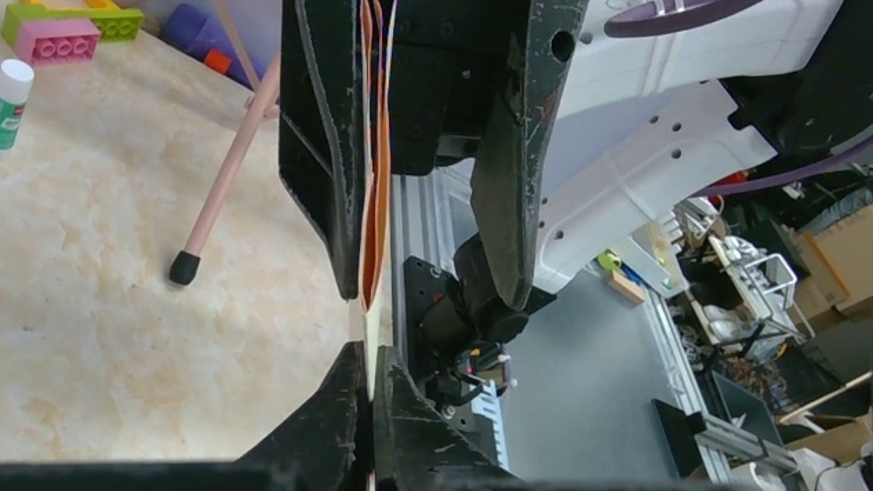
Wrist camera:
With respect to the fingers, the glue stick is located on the left.
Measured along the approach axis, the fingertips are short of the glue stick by 28.0 centimeters.
